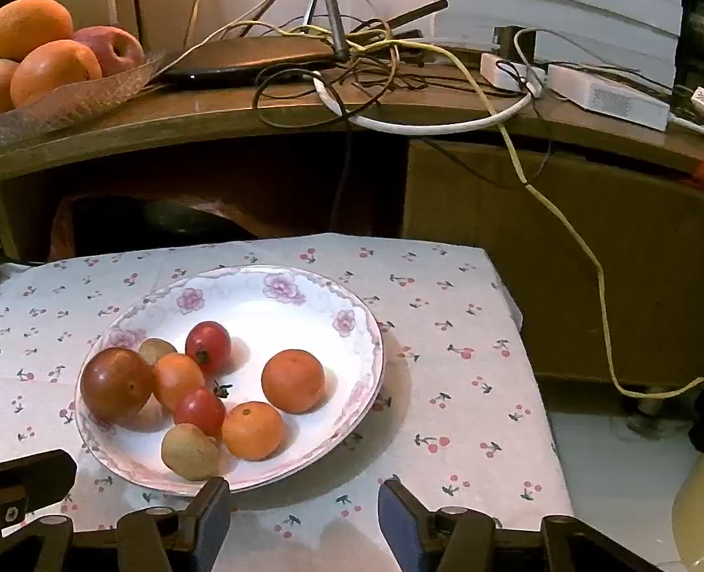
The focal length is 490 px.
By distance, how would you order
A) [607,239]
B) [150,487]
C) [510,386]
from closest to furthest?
1. [150,487]
2. [510,386]
3. [607,239]

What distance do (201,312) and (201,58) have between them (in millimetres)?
313

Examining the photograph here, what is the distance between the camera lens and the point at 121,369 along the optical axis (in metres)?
0.23

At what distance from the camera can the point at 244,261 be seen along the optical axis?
0.39m

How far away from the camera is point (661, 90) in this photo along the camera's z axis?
532 mm

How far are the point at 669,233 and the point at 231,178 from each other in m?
0.42

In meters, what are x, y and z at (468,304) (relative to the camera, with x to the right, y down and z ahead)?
(0.084, 0.012, 0.346)

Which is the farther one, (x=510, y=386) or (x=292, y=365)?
(x=510, y=386)

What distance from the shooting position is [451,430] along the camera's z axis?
0.835ft

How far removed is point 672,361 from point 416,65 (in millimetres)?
463

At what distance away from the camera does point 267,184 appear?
1.544 ft

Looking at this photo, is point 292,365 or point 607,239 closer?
point 292,365

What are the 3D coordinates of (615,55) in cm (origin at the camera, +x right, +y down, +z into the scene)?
(39.2, -35.8, 58.8)

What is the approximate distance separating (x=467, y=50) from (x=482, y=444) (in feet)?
1.82

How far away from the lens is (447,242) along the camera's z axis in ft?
1.37

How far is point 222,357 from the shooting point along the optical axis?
0.28 m

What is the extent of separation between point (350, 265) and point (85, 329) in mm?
214

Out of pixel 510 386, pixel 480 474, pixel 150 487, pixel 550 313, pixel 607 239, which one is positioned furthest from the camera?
pixel 550 313

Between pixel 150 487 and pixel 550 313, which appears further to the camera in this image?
pixel 550 313

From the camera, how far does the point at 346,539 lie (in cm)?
20.2

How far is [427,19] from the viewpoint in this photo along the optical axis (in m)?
0.60

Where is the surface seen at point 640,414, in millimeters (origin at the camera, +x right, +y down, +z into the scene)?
(425, 164, 597)

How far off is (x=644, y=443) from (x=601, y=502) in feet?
0.43
